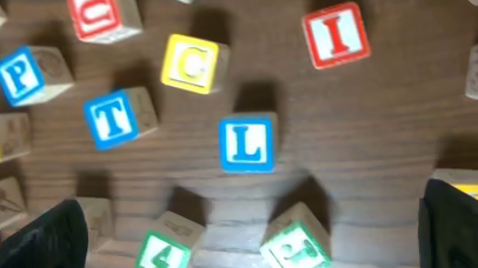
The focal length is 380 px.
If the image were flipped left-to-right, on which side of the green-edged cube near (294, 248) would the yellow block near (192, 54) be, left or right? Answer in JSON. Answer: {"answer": "right"}
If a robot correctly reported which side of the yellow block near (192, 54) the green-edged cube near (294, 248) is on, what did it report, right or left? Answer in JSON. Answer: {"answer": "right"}
